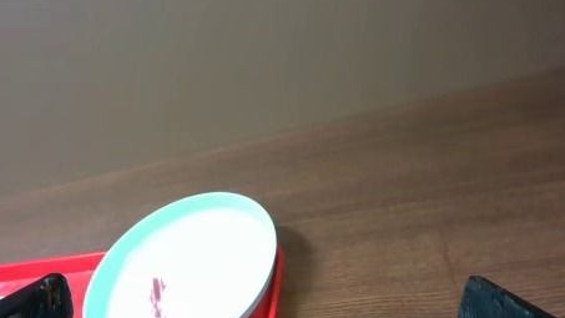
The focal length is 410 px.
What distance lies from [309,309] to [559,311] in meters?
0.167

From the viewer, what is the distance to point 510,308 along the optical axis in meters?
0.079

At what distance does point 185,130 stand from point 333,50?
0.860 ft

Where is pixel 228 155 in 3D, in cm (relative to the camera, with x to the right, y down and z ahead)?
(-8.2, -0.6, 61.3)

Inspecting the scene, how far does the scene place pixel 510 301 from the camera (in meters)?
0.080

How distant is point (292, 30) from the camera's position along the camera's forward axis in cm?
56.0

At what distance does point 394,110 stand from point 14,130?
2.035 feet

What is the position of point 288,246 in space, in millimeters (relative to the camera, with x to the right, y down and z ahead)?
(6, 84, 395)

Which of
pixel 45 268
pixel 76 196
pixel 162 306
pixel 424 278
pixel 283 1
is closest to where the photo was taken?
pixel 424 278

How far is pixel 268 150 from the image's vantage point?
588 mm

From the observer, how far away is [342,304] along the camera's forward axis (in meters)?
0.317

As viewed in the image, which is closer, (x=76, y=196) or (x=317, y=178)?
(x=317, y=178)

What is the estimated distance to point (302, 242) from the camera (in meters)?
0.395

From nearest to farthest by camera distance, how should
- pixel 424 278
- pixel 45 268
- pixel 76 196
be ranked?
pixel 424 278
pixel 45 268
pixel 76 196

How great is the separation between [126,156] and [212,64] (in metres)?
0.226

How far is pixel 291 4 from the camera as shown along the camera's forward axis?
1.783 ft

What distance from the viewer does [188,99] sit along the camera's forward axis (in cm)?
61.6

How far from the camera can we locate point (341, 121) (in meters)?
0.609

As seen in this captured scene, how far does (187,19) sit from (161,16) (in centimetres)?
3.8

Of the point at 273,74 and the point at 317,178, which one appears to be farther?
the point at 273,74

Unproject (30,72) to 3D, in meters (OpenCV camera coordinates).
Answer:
(-0.395, -0.135, 0.610)

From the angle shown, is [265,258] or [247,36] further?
[247,36]

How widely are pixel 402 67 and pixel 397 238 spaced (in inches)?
11.85
